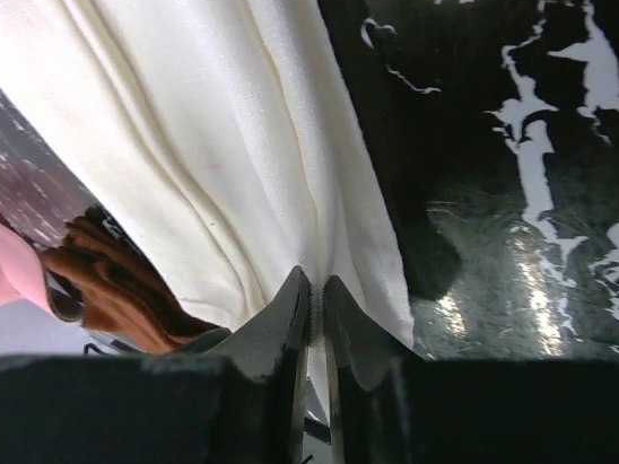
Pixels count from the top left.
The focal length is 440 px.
- the point at [61, 327] / the cloth at [203, 116] distance: 866 mm
- deeper of the point at [61, 327] and the cloth at [203, 116]: the point at [61, 327]
- Euclidean distance the point at [295, 245] to the point at [381, 90]: 55 mm
- the point at [110, 22] depth from viewpoint: 136 mm
- the point at [253, 107] depth beyond the point at [460, 134]: 20 mm
- the point at [381, 90] distance from lens: 108 mm
